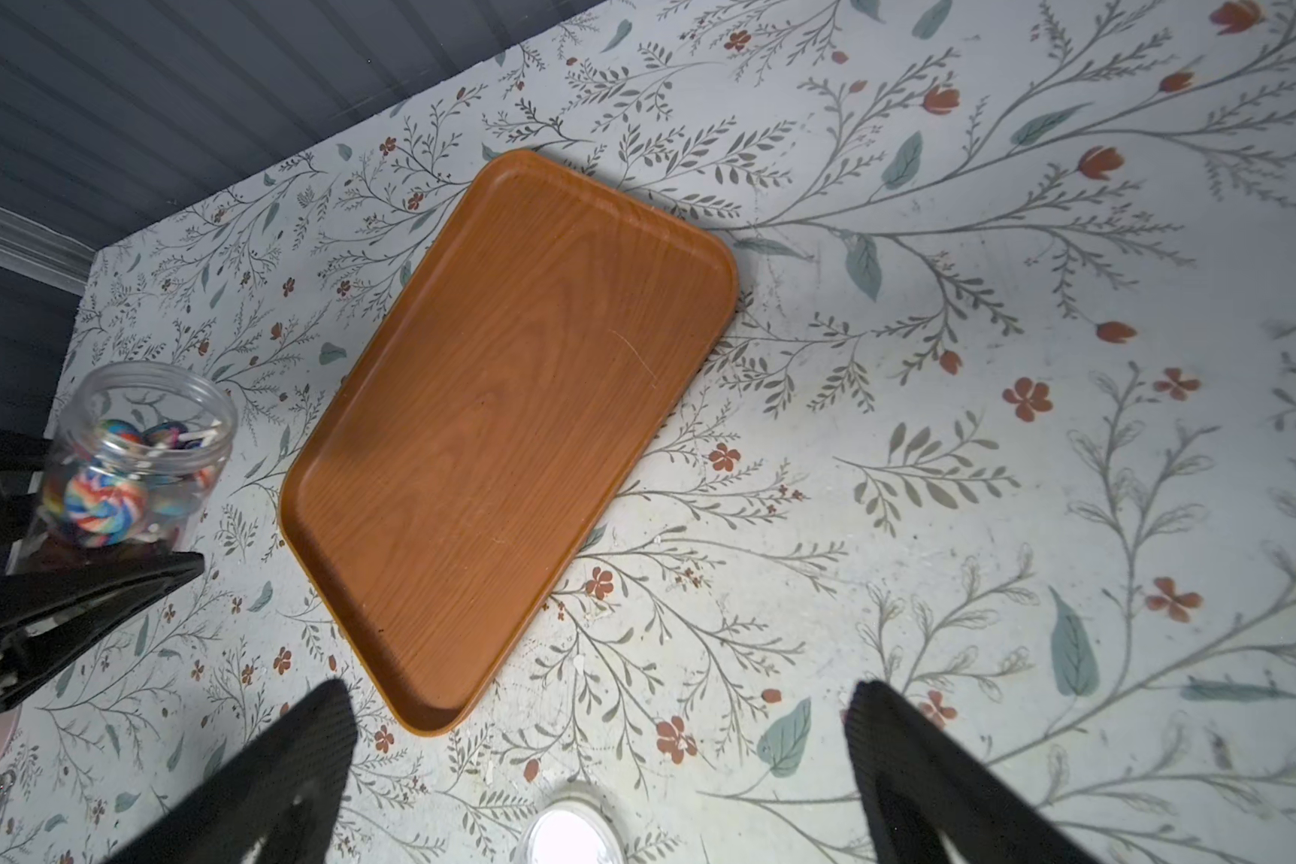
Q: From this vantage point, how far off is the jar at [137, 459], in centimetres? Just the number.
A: 19.6
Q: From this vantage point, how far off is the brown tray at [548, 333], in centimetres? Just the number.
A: 31.5
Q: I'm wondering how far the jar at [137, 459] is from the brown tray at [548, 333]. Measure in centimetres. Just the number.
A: 19.9
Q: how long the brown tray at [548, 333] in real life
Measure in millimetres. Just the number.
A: 308
